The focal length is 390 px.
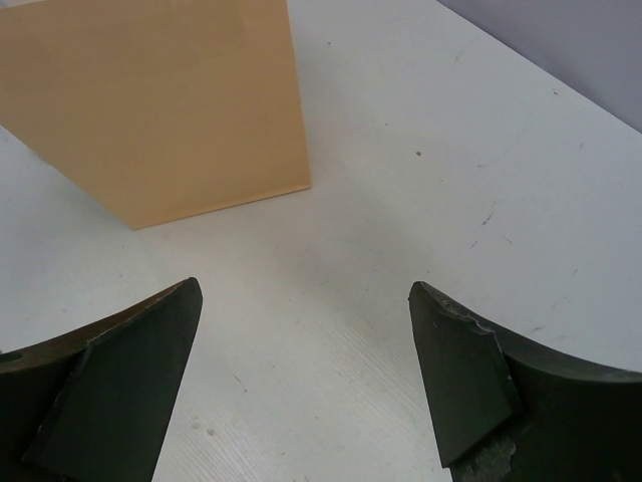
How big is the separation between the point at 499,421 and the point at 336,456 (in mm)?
325

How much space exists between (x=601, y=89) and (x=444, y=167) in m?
0.231

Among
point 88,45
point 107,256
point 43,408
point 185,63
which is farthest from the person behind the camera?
point 107,256

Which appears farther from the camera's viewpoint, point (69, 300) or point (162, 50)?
point (69, 300)

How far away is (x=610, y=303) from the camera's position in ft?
1.334

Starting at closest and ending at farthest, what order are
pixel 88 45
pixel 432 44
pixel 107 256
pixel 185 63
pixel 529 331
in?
1. pixel 88 45
2. pixel 185 63
3. pixel 529 331
4. pixel 107 256
5. pixel 432 44

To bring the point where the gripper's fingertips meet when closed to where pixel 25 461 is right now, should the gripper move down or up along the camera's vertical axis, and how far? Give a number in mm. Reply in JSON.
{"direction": "down", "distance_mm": 20}

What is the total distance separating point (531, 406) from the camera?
2.60 inches

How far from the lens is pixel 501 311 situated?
40.5cm

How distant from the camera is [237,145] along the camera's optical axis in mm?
350

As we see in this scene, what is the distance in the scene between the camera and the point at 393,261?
1.395 ft

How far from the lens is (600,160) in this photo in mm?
467

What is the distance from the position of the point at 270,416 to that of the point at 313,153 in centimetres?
29.5

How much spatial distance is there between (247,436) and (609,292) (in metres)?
0.398

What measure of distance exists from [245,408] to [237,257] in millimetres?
154

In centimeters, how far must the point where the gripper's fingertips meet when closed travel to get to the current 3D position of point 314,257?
27.8

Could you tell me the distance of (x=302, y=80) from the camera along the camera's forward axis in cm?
51.4

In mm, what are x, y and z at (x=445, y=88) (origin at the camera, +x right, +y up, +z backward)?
(162, 205, -507)

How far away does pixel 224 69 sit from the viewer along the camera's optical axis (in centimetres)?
27.0

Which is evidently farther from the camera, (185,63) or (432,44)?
(432,44)

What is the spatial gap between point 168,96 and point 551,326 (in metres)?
0.411

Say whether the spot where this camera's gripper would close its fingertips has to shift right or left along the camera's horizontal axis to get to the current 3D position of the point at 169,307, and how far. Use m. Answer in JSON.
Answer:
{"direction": "left", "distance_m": 0.040}

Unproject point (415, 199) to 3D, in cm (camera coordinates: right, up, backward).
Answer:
(10.8, 5.5, -45.1)

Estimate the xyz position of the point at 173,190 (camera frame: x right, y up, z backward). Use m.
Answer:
(-0.147, 0.056, -0.388)

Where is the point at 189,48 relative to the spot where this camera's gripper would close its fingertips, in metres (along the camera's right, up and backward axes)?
(-0.077, 0.142, -0.097)

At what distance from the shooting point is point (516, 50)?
0.539 m

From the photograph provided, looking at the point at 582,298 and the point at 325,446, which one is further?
the point at 582,298
